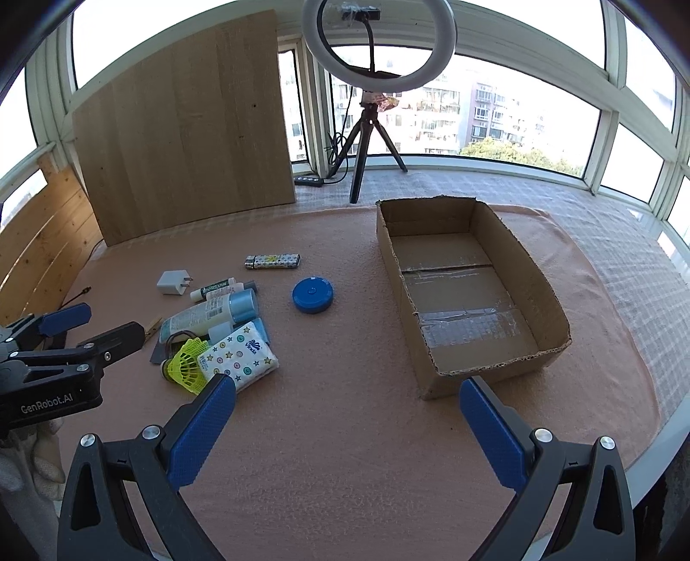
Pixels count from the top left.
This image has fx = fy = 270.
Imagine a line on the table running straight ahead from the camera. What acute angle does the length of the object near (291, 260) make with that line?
around 82°
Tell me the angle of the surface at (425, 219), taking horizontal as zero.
around 80°
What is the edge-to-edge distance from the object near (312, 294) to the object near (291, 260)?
around 39 millimeters
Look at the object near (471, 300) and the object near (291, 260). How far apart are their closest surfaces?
around 112 millimeters
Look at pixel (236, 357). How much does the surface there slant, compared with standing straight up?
around 76°
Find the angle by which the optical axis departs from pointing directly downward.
around 44°
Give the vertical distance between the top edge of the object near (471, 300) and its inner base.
around 60 millimeters
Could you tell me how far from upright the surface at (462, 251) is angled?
around 88°
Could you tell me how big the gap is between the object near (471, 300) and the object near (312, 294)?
around 66 millimeters
